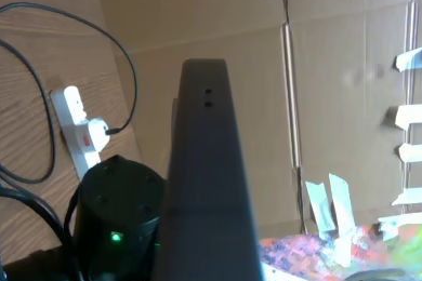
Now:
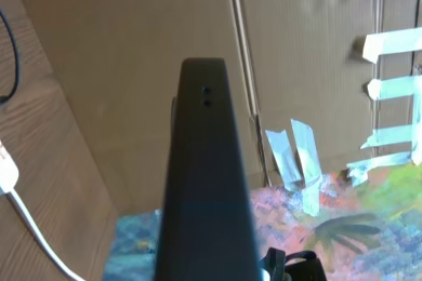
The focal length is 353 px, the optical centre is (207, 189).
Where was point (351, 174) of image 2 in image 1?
[382, 228]
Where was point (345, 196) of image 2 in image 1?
[376, 249]
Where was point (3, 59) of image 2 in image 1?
[102, 103]
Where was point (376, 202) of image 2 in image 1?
[405, 258]
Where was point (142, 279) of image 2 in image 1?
out of view
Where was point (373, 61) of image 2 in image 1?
[404, 128]
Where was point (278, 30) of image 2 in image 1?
[323, 97]
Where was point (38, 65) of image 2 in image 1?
[121, 111]
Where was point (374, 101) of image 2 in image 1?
[405, 162]
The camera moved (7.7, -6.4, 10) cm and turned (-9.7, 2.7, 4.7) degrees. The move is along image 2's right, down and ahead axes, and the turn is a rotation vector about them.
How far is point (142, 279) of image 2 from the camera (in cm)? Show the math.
Match in image 1: out of view, so can't triangulate
Estimated depth ~ 121.3 cm
